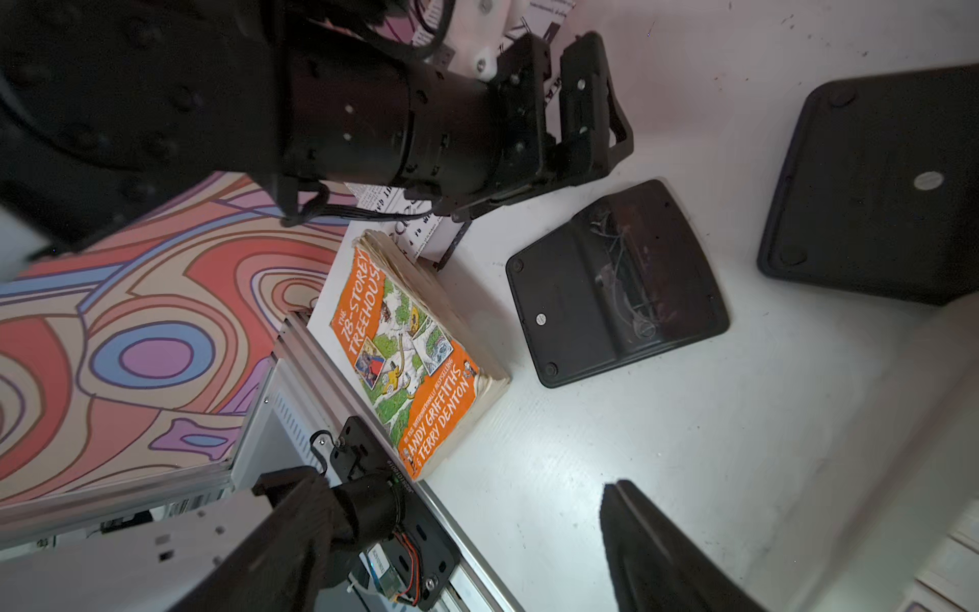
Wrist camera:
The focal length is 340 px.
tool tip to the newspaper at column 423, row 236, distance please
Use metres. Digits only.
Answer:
0.280
